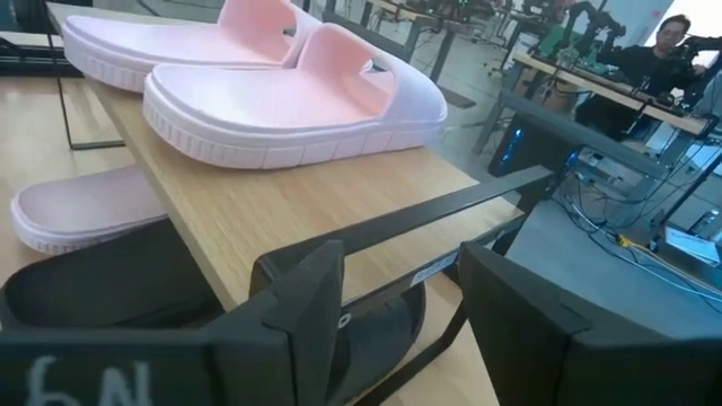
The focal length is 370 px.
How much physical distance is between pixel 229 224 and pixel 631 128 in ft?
10.853

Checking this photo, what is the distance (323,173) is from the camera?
216 millimetres

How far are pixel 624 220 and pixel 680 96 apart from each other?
0.971 m

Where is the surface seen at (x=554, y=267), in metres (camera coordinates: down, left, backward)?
(0.391, -1.162, -2.212)

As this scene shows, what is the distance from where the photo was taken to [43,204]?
1.009 ft

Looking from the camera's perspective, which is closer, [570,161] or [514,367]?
[514,367]

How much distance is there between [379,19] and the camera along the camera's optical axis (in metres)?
3.536

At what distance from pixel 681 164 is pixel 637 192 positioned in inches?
15.21

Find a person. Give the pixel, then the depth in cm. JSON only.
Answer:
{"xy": [667, 45], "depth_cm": 273.0}

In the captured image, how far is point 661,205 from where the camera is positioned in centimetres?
309.7

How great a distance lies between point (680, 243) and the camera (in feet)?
9.476

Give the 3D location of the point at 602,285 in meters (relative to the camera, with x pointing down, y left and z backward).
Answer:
(0.502, -1.459, -2.213)

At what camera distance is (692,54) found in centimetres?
260.1

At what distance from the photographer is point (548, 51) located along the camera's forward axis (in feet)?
9.807

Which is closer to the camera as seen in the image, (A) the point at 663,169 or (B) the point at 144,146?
(B) the point at 144,146

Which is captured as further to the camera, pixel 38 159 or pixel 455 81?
pixel 455 81

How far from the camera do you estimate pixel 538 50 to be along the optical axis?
305.3 cm

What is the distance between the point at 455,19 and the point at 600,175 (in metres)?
1.970
